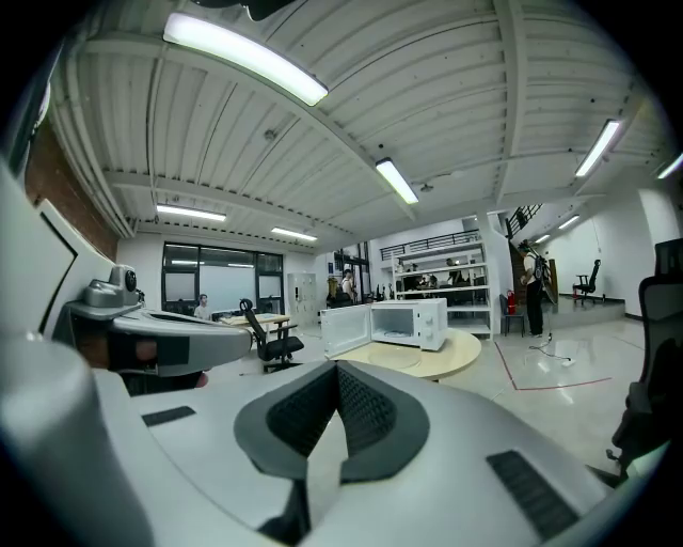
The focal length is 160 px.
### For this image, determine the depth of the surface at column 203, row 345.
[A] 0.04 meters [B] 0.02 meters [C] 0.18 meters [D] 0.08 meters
[D]

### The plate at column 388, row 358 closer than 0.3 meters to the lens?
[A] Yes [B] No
[B]

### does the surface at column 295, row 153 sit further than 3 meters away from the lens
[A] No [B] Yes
[A]

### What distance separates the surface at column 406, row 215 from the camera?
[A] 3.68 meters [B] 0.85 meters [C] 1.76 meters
[A]

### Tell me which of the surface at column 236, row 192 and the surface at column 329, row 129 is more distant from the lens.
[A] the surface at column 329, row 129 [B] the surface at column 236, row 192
[B]

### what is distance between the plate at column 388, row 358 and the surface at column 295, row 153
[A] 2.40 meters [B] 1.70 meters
[A]

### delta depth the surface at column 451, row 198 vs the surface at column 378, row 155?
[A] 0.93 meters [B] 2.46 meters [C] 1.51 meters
[A]

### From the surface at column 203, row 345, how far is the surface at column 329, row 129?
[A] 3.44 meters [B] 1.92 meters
[B]

